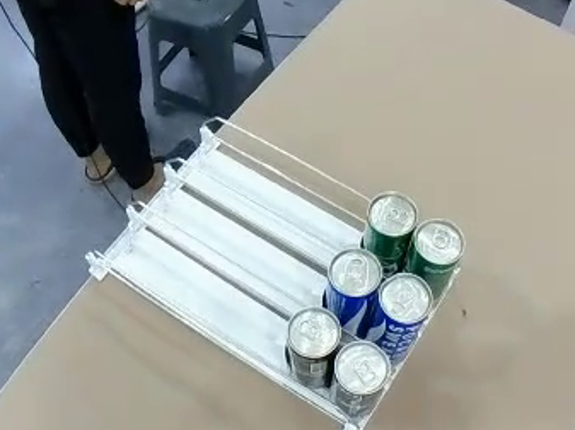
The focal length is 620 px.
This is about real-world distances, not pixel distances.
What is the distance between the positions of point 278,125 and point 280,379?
360mm

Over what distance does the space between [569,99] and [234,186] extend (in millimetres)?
532

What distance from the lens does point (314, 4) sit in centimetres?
232.7

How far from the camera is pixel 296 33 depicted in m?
2.24

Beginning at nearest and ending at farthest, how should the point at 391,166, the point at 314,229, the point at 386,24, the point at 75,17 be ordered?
the point at 314,229 < the point at 391,166 < the point at 386,24 < the point at 75,17

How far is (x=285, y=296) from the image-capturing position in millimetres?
715

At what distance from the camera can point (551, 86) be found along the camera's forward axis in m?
0.89

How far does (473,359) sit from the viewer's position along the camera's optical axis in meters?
0.68

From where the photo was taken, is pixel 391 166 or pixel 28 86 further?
pixel 28 86

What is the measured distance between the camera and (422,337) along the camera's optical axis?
0.69 m

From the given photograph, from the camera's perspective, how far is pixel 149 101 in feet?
6.80

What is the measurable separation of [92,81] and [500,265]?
0.99 metres

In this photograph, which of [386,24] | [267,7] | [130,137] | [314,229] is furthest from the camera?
[267,7]

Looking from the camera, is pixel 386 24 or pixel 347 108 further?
pixel 386 24

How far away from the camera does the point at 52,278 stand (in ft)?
5.68

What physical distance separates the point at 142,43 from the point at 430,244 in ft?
6.12

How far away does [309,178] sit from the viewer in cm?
80.5

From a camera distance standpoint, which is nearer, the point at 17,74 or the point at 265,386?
the point at 265,386

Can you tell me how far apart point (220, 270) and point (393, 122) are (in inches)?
12.78

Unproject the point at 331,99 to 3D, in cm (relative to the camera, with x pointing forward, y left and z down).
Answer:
(87.4, -6.3, -16.6)

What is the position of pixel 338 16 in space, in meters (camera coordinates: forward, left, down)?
(0.969, -0.081, -0.326)

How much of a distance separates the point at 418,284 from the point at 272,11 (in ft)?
6.39

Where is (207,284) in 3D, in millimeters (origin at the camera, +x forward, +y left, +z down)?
(725, 96, 81)
